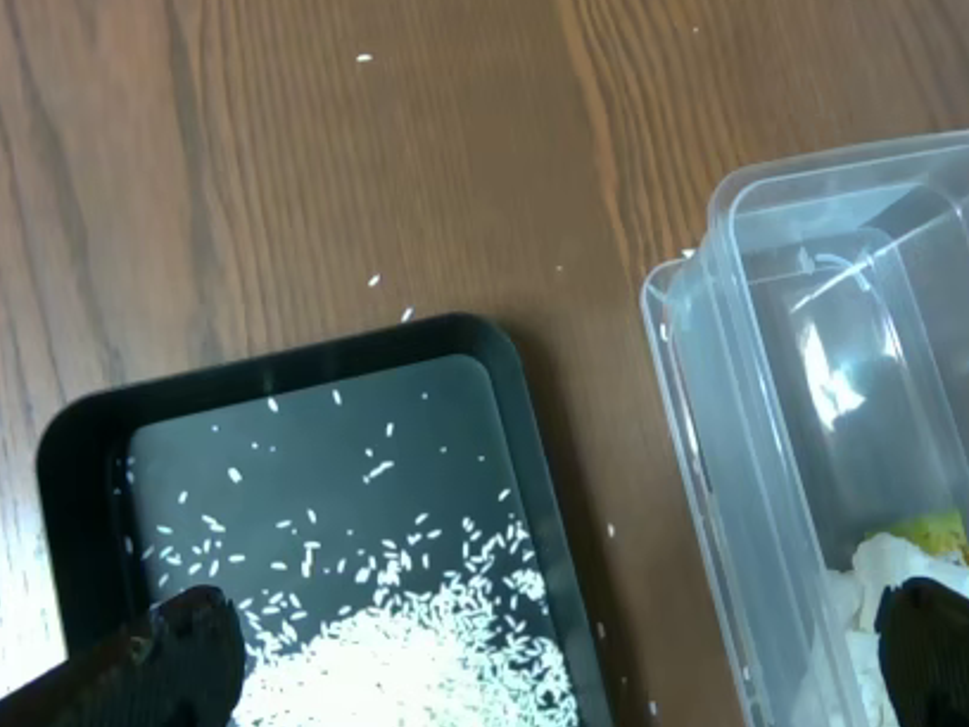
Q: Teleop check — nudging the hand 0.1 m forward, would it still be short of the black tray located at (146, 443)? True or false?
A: True.
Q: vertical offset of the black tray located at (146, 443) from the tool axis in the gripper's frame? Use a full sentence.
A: In the gripper's frame, the vertical correction needed to align with the black tray located at (146, 443) is 10.5 cm down.
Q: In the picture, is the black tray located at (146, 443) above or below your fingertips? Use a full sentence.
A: The black tray located at (146, 443) appears above the fingertips in the picture.
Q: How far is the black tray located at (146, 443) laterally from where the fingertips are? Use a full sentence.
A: The arm's lateral step to align the jaws with the black tray located at (146, 443) is 17.2 cm to the left.
